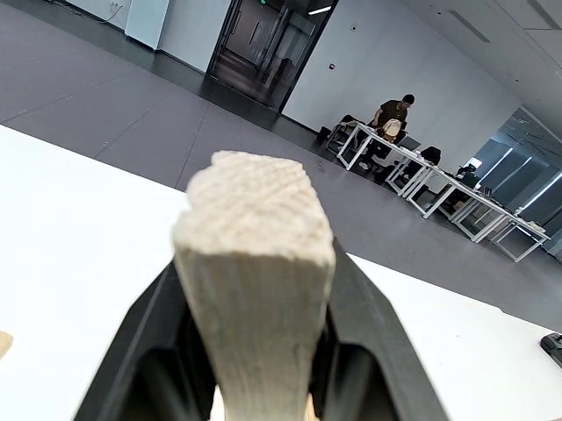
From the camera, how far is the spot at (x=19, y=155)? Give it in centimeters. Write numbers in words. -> thirty-four centimetres
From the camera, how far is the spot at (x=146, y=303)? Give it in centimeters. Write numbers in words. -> six centimetres
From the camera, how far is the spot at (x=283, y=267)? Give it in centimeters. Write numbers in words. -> five centimetres
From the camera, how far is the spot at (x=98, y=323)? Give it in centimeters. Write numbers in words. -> twenty-four centimetres
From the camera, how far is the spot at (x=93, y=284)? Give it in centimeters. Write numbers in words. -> twenty-seven centimetres
